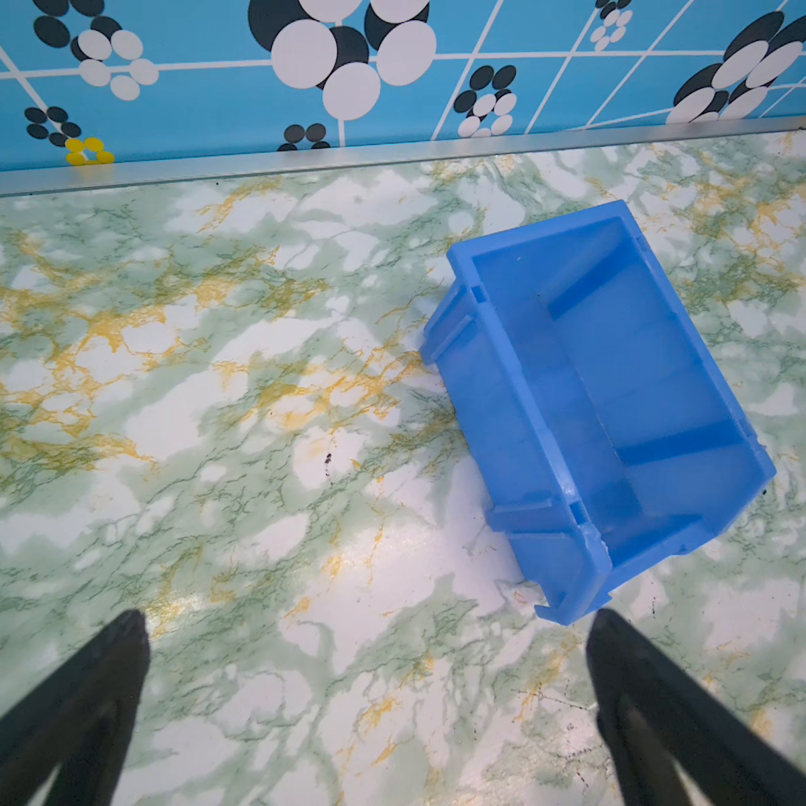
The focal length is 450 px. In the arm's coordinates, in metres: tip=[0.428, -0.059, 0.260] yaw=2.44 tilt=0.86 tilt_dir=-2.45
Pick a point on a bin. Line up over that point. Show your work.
Bin: pixel (592, 392)
Spot straight below the gripper: (283, 589)
Offset right in the image ≈ 0.265 m
Offset up in the image ≈ 0.149 m
Image right, in the arm's axes = (cos(yaw), sin(yaw)) = (cos(2.44), sin(2.44)) = (-0.764, 0.645)
Image up, in the arm's axes = (-sin(yaw), cos(yaw)) = (-0.645, -0.764)
Move = offset right × image right + offset up × image up = 0.265 × (-0.764, 0.645) + 0.149 × (-0.645, -0.764) = (-0.299, 0.057) m
Goal = tip + move = (0.428, -0.059) + (-0.299, 0.057) = (0.129, -0.002) m
Distance to move = √((-0.299)² + 0.057²) = 0.304 m
Lined up to begin with (within 0.02 m)? 0.304 ≥ 0.02, so no
